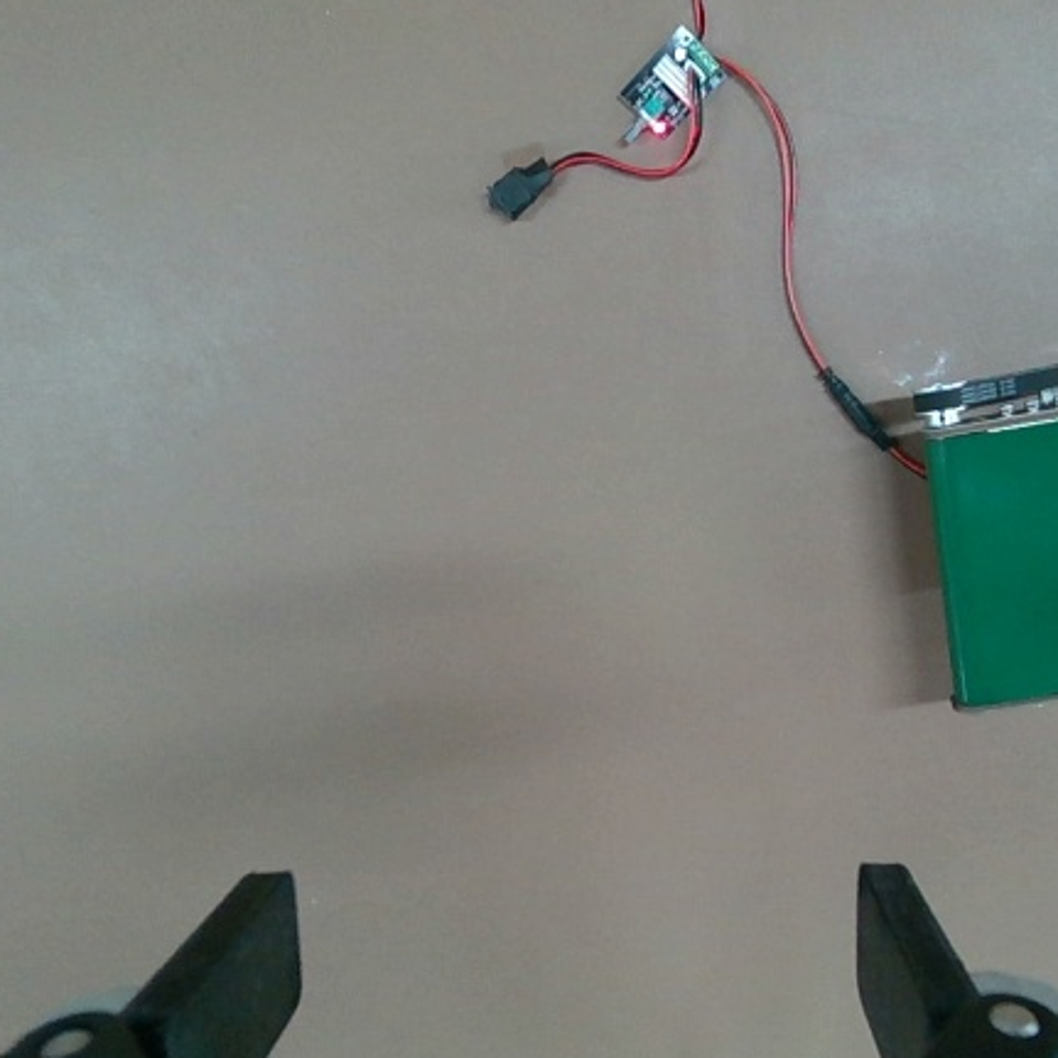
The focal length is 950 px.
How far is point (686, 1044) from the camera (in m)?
0.64
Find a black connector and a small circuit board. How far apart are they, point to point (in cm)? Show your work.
Black connector: at (514, 195), depth ≈ 53.0 cm
Small circuit board: at (681, 67), depth ≈ 51.8 cm
Difference across the image ≈ 11.4 cm
Depth difference = 53.0 − 51.8 = 1.2 cm
Straight-line distance = √(difference across the image² + depth difference²) = √(11.4² + 1.2²) = 11.5 cm
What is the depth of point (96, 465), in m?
0.58
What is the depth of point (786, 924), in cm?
61.9
